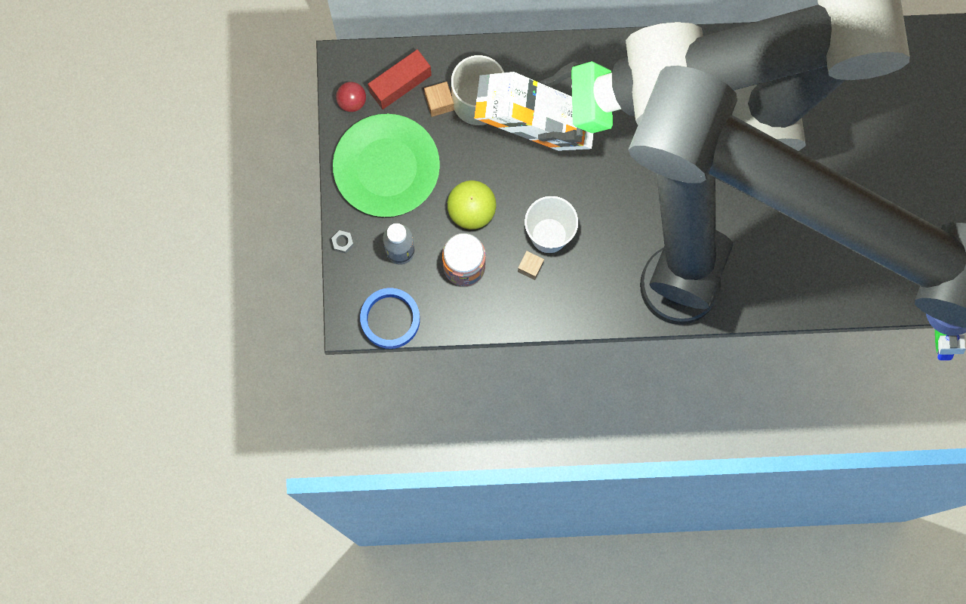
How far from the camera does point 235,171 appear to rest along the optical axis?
3635mm

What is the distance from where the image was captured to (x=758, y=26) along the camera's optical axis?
2260 millimetres

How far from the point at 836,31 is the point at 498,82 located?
0.492 metres

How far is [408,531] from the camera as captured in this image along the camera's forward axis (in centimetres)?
305.0

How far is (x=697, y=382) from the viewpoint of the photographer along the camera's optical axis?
11.624ft

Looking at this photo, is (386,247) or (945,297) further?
(386,247)

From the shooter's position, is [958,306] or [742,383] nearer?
[958,306]

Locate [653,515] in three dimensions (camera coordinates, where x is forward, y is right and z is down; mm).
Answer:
(2924, 302, 377)

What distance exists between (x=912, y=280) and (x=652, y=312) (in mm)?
663

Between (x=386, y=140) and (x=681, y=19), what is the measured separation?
92.6 centimetres

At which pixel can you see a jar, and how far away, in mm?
(463,260), 2644 mm

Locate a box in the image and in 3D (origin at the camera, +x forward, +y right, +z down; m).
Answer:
[527, 109], at (2.412, 0.064, -0.281)

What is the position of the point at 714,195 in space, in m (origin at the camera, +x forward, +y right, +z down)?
(2.219, 0.310, -0.143)

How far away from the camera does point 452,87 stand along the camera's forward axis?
8.882ft

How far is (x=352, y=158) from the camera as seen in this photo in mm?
2776

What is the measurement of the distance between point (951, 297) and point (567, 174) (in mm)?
847

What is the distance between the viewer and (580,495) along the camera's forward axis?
7.953 feet

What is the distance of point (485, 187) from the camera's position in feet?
8.894

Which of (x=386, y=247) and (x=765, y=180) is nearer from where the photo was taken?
(x=765, y=180)
